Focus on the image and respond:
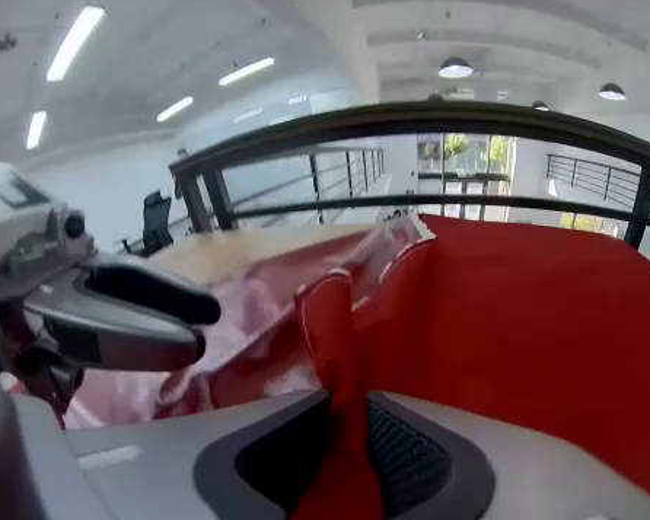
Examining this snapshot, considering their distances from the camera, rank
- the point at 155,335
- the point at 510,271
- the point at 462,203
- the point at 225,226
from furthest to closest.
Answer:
the point at 225,226
the point at 462,203
the point at 510,271
the point at 155,335

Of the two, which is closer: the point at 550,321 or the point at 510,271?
the point at 550,321

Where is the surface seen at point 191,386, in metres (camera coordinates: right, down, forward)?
(-0.123, 0.110, 0.166)

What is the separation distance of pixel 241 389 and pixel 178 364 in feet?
0.256

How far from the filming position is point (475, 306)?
0.200 metres

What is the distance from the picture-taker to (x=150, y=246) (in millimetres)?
2253

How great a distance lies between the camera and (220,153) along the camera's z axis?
0.627 m

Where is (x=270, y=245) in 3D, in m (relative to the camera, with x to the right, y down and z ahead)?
(-0.113, -0.031, 0.456)

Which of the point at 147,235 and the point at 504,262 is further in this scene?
the point at 147,235

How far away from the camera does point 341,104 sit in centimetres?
437.0

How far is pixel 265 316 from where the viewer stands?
0.235 meters

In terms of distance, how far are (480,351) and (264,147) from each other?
2.160 ft

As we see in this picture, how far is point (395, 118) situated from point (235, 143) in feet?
1.448

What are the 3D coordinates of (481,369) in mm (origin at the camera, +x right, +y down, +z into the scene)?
(130, 90, 143)

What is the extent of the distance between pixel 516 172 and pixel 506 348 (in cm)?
911.5

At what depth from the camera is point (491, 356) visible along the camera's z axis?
5.88 inches

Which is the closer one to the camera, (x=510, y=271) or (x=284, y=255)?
(x=510, y=271)

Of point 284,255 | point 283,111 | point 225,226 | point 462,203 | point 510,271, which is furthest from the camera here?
point 283,111

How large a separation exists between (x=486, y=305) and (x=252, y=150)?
0.660 metres

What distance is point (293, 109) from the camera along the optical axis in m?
4.710

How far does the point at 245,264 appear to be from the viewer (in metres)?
0.388

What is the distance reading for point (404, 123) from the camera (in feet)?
1.487

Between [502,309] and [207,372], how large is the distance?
302 mm
